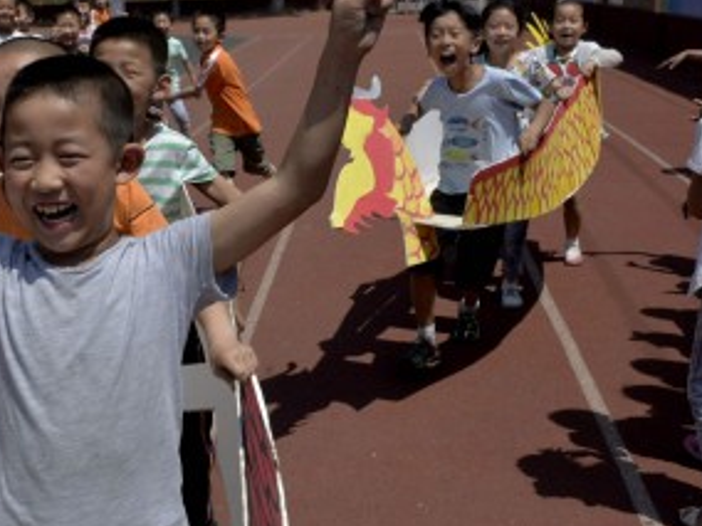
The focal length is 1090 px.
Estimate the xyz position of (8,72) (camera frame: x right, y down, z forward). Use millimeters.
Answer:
(-930, -519, 2876)

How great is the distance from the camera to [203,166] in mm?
3533

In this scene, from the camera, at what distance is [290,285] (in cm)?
690

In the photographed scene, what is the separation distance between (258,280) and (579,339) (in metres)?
2.15

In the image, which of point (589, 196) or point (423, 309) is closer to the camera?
point (423, 309)

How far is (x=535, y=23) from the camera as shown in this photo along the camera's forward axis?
7.28m

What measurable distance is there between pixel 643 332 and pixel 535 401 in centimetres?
112

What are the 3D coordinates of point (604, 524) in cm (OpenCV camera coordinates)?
(87, 91, 394)

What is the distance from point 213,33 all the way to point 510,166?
12.3 feet

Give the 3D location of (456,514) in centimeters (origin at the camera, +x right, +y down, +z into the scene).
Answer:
(37, 91, 403)

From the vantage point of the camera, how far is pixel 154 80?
3.28 meters

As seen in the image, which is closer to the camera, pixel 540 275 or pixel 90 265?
pixel 90 265

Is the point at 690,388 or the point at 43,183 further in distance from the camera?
the point at 690,388

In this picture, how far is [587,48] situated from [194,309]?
4.90 meters

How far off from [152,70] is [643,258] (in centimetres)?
479

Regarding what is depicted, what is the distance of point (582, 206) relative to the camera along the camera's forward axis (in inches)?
346

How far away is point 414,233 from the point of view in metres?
5.04

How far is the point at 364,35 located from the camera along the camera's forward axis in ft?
5.80

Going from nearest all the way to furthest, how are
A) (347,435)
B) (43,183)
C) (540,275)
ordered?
(43,183)
(347,435)
(540,275)

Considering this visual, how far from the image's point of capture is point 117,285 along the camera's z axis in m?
1.96

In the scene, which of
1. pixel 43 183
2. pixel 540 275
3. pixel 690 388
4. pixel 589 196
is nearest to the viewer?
pixel 43 183

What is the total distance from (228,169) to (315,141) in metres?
7.20

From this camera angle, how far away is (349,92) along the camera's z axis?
181 cm
